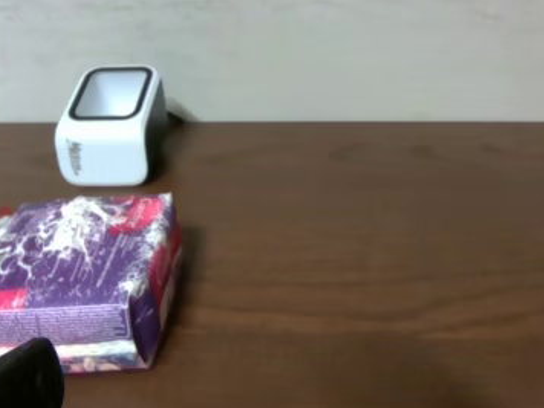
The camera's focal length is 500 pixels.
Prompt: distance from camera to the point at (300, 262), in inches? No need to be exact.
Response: Around 15 inches

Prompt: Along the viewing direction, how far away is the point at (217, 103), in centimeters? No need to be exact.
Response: Around 61 centimeters

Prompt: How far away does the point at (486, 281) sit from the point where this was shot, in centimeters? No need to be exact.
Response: Around 34 centimeters

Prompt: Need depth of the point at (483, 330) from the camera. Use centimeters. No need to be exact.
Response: Around 31 centimeters

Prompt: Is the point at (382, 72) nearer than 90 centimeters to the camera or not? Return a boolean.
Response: True

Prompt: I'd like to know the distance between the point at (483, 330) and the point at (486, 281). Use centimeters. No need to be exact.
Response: Around 5 centimeters

